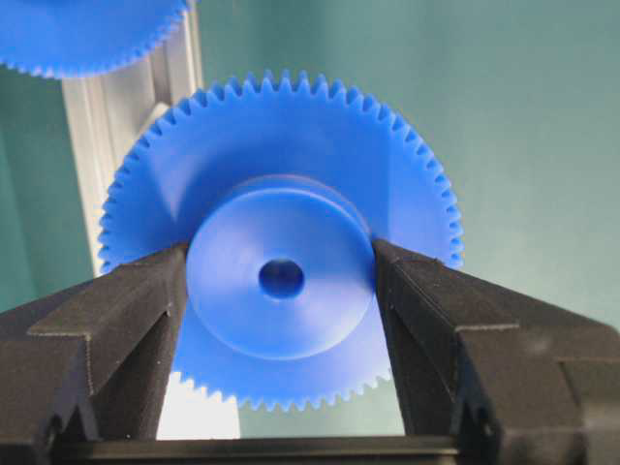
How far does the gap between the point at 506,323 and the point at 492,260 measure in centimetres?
25.1

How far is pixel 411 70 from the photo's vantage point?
307 mm

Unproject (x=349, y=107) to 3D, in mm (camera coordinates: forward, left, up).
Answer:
(155, -13, 31)

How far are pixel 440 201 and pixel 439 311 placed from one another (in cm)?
6.4

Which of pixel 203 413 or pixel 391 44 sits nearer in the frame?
pixel 391 44

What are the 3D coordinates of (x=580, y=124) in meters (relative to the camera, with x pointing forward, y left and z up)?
(0.315, -0.145, 0.053)

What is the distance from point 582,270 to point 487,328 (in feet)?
0.90

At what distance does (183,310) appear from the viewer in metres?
0.16

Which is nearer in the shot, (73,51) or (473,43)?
(73,51)

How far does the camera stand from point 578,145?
318 mm

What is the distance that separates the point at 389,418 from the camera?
0.37 metres

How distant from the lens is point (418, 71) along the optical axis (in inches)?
12.09

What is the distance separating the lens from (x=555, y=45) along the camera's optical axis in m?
0.30

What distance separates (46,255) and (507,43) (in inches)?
10.36

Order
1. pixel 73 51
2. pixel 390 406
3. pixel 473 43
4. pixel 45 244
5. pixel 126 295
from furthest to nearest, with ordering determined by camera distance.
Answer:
1. pixel 390 406
2. pixel 45 244
3. pixel 473 43
4. pixel 73 51
5. pixel 126 295

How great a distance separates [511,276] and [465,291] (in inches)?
9.61

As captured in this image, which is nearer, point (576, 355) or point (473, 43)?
point (576, 355)

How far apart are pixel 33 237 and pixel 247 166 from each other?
0.702ft

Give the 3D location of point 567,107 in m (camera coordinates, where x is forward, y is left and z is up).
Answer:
(0.312, -0.137, 0.062)

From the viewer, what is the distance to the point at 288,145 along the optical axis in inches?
6.26

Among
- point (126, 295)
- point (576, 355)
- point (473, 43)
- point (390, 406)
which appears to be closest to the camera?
point (576, 355)

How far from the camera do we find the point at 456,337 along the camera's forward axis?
0.313ft

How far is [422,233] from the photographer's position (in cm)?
16.8
